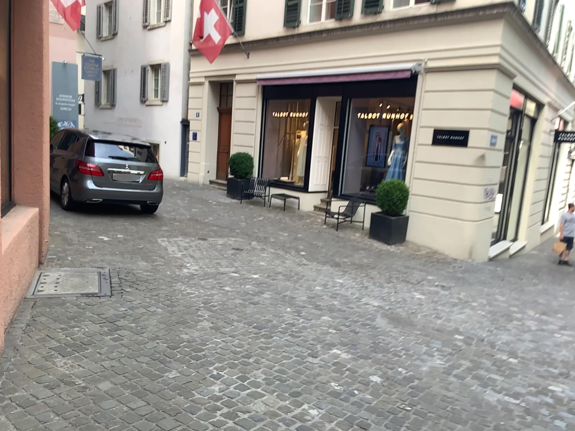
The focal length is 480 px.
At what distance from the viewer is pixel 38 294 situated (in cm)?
410

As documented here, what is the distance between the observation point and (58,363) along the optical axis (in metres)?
2.91

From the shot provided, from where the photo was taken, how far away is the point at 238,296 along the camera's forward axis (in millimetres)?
4844

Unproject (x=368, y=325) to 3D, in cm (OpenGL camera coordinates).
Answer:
(81, -105, -456)

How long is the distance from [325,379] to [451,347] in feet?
5.39

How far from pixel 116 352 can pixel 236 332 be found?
976 millimetres

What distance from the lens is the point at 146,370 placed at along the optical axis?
2988 mm

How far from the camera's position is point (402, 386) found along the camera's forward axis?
328 centimetres

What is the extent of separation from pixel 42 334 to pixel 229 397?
4.76 feet

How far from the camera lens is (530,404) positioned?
3326 millimetres

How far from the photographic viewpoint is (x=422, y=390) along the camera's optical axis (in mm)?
3260

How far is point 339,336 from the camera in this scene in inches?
161

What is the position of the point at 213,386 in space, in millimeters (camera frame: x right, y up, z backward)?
(-420, -1031, -2895)

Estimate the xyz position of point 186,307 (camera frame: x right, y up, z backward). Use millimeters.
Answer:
(-865, -825, -4297)

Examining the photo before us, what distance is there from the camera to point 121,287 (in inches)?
182
